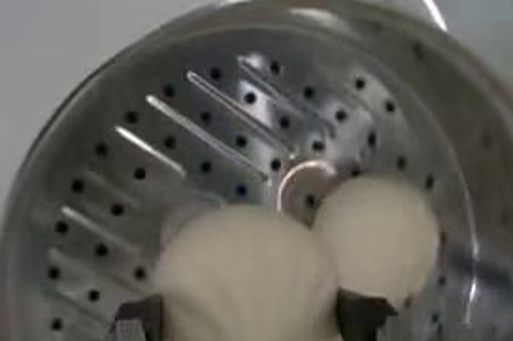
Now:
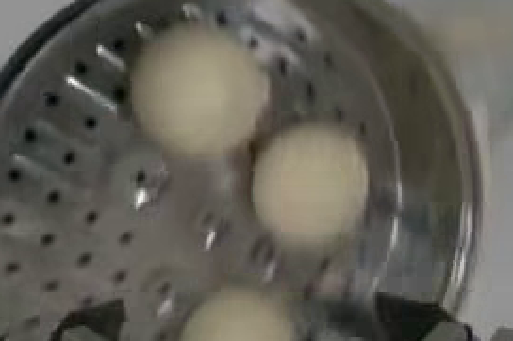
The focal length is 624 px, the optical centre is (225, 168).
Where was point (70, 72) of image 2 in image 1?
[119, 122]
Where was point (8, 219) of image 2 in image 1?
[53, 273]
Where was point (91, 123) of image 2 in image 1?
[140, 174]
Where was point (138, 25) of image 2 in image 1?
[190, 74]
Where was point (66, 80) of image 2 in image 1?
[115, 130]
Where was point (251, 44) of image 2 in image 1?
[307, 92]
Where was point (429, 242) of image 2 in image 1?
out of view
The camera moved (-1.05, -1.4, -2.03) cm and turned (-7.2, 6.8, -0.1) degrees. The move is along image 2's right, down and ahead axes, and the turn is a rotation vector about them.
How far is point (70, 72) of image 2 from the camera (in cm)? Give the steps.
In image 1: (119, 122)
Lens distortion: small
Corrected for the turn = (119, 122) rotated by (7.2, -6.8, 0.1) degrees = (38, 39)
Parallax in y = 39 - 72 = -33 px
Pixels from centre = 39 - 168 = -129 px
Depth = (focal length × move down - pixels from centre × move ahead) / parallax = (624 × (-1.4) - (-129) × (-2.03)) / (-33) = (-873.6 - 261.87) / (-33) = -1135.47 / (-33) = 34.4 cm
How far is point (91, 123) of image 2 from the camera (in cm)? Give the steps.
In image 1: (140, 174)
Lens distortion: small
Corrected for the turn = (140, 174) rotated by (7.2, -6.8, 0.1) degrees = (62, 94)
Parallax in x = 62 - 91 = -29 px
Pixels from centre = 62 - 225 = -163 px
Depth = (focal length × move right - pixels from centre × move ahead) / parallax = (624 × (-1.05) - (-163) × (-2.03)) / (-29) = (-655.2 - 330.89) / (-29) = -986.09 / (-29) = 34.0 cm
